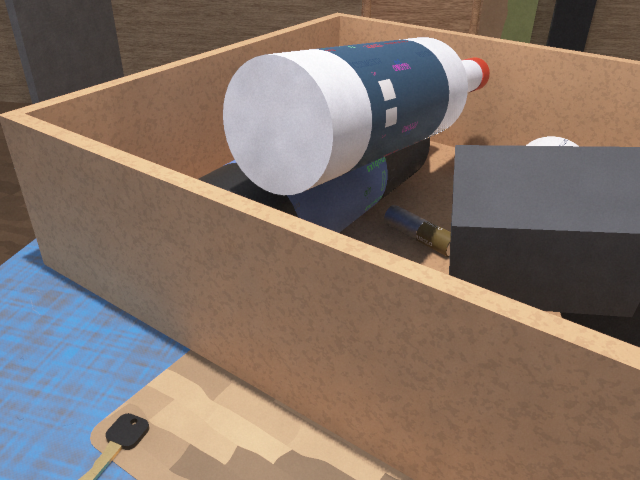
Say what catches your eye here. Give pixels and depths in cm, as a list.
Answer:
- block (549, 225): 25.3 cm
- battery (418, 229): 45.8 cm

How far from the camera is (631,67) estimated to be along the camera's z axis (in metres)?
0.496

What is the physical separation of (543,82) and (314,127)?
1.113 feet

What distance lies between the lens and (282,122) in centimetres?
30.8

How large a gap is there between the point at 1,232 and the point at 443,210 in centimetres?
214.9

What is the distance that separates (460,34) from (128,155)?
15.12 inches

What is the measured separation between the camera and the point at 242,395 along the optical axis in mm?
334

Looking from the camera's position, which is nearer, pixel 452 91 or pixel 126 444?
pixel 126 444

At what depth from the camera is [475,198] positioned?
269 mm

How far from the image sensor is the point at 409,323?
24.3 centimetres

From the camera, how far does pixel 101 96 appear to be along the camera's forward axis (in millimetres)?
422

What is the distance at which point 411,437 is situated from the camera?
0.905 feet

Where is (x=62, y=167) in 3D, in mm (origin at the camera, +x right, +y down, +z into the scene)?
(-160, -45, 357)

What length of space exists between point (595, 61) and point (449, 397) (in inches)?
15.52

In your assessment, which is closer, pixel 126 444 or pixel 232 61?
pixel 126 444

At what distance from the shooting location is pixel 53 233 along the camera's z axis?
0.407 metres

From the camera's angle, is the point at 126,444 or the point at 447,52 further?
the point at 447,52

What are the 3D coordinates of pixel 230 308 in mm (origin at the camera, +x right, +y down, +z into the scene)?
(-50, 38, 318)
